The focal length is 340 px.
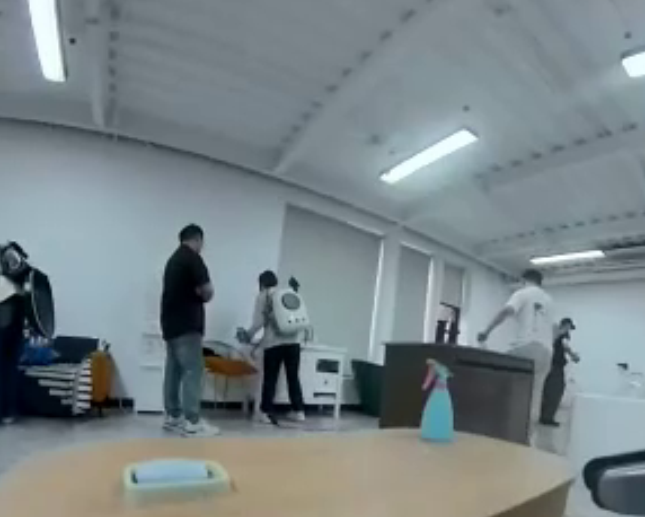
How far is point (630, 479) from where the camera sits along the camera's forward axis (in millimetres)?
100

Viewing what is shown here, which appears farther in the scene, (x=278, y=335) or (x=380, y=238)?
(x=380, y=238)

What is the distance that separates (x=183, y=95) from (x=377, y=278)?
309.8 centimetres

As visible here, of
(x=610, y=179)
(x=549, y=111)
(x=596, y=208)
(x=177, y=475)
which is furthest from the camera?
(x=596, y=208)

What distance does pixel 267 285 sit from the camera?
3.309 metres

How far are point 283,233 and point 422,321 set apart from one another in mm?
2459

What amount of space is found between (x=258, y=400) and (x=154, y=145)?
2822 millimetres

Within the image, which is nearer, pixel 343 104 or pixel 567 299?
pixel 343 104

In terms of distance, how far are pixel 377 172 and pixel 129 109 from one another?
2.642m

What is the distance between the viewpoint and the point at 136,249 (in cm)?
335.9

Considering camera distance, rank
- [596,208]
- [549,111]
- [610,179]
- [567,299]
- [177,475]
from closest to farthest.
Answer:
[177,475], [549,111], [610,179], [596,208], [567,299]

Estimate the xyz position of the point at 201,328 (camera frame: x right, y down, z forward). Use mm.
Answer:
(-890, 471, 2472)

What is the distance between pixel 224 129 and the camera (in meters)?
3.651

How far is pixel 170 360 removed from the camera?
2.461m

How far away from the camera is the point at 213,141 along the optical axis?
147.19 inches

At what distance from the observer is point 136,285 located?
3.280 meters

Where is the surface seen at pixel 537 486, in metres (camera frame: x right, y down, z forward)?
(0.320, 0.324, 0.361)

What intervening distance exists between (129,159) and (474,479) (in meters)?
4.045

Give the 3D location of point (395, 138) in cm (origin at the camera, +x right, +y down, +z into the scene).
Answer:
(67.4, -119.0, 341.5)

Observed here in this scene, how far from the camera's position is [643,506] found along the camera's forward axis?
88 mm

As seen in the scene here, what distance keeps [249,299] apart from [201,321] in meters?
1.292

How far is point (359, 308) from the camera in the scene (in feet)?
14.721

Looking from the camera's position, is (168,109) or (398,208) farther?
(398,208)
